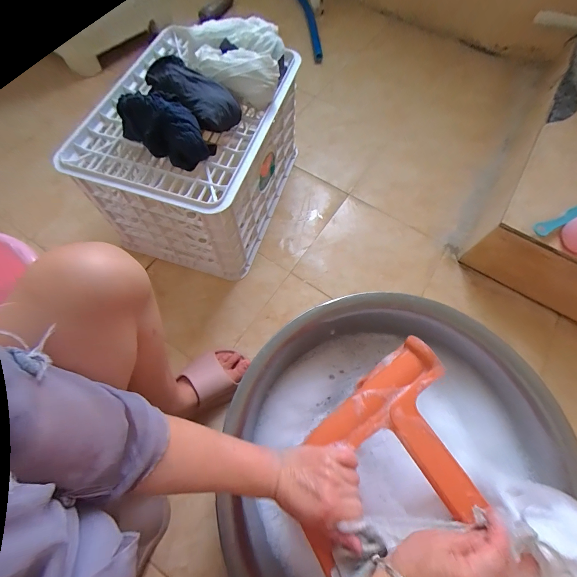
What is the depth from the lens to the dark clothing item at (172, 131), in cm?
51.4
